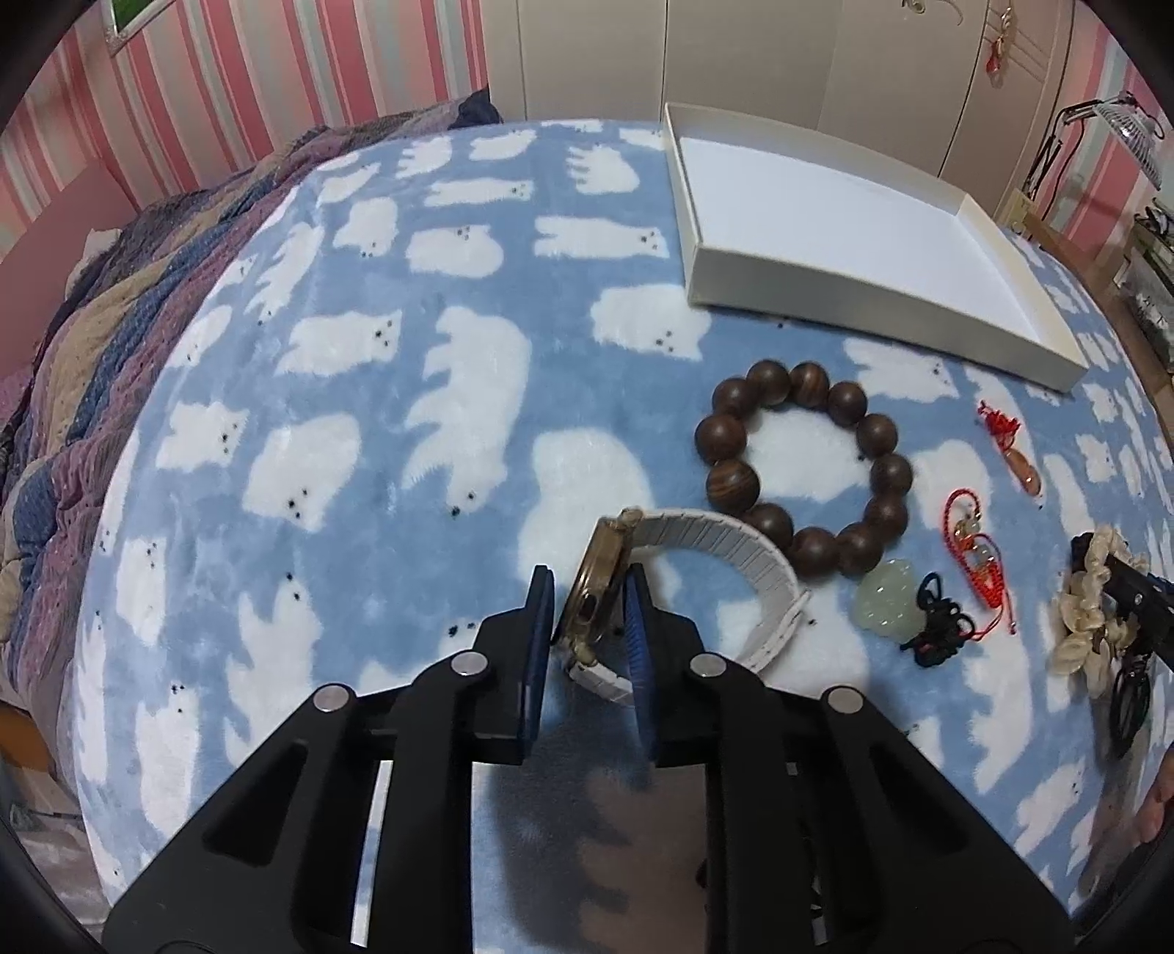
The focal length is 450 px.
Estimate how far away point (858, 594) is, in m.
0.143
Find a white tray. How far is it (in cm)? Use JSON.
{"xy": [800, 223], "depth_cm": 25.2}
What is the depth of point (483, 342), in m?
0.194
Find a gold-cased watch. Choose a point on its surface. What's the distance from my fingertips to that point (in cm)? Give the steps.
Where the fingertips would meet: pixel (586, 587), depth ≈ 13.1 cm
Gold-cased watch: pixel (596, 584), depth ≈ 11.6 cm
Forward = object depth − fingertip depth = 11.6 − 13.1 = -1.5 cm
Right of the fingertips ≈ 0.3 cm
Down from the fingertips ≈ -0.5 cm
Distance = √(forward² + right² + down²) = √((-1.5)² + 0.3² + (-0.5)²) = 1.6 cm
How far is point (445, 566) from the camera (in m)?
0.148
